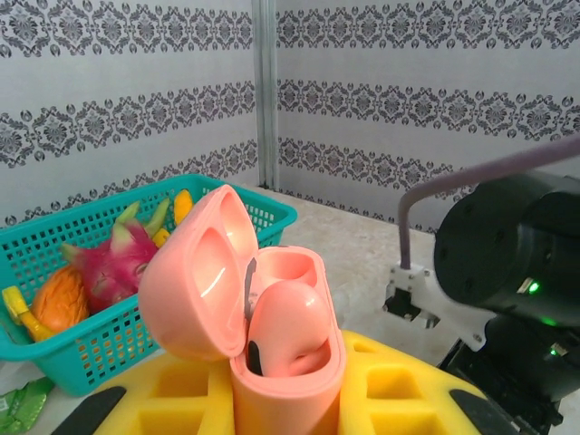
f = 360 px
Relative to the camera, pixel (85, 243) sits at a depth of 51.2 centimeters.
Relative to the camera, pixel (27, 167) sits at a depth of 49.2 centimeters.
Relative to the camera, pixel (76, 43) sits at a depth of 50.2 centimeters.
Relative to the camera, pixel (439, 373) sits at a depth of 6.6 centimeters.
Relative to the camera, the pink charging case at pixel (282, 367) sits at a depth of 6.5 centimeters.
Relative to the camera, pixel (285, 64) sits at a depth of 78.3 centimeters.
